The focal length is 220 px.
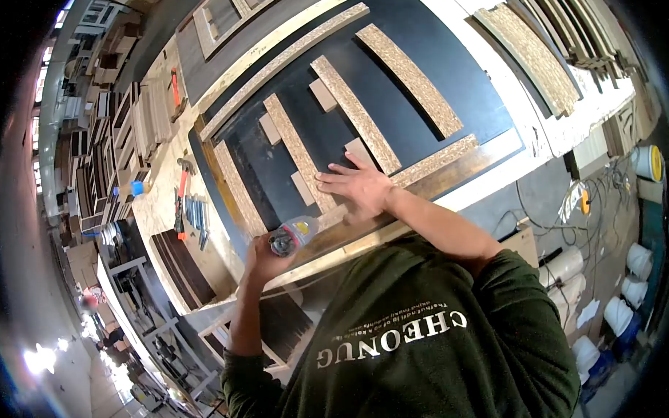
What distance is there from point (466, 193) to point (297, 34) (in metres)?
0.569

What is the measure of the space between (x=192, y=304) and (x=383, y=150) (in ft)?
2.617

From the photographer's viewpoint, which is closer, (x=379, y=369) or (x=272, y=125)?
(x=379, y=369)

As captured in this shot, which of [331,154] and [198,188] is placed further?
[198,188]

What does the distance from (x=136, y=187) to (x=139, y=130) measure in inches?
10.13

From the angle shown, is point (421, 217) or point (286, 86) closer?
point (421, 217)

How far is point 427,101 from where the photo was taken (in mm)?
382

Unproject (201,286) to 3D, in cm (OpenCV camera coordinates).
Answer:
(-48.7, 28.0, 67.2)

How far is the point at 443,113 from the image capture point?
0.377 m

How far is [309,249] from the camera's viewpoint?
0.512 meters

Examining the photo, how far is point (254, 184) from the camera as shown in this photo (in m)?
0.550

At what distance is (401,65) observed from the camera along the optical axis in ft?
1.247

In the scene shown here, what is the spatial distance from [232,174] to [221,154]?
7.1 cm

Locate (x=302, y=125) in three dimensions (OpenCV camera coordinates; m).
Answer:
(-0.072, -0.189, 0.477)

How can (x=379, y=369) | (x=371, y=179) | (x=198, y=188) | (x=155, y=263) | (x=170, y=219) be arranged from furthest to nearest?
(x=155, y=263)
(x=170, y=219)
(x=198, y=188)
(x=371, y=179)
(x=379, y=369)

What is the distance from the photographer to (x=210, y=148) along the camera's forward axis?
1.857 feet

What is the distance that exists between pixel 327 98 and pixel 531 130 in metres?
0.486

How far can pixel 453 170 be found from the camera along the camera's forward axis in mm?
396

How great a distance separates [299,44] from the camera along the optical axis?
43.0 cm

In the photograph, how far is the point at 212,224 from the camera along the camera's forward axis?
2.162 feet

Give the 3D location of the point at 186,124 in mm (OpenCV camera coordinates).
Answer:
(-536, -305, 637)

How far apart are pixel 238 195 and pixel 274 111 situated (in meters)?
0.233

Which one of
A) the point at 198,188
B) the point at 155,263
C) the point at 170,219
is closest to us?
the point at 198,188
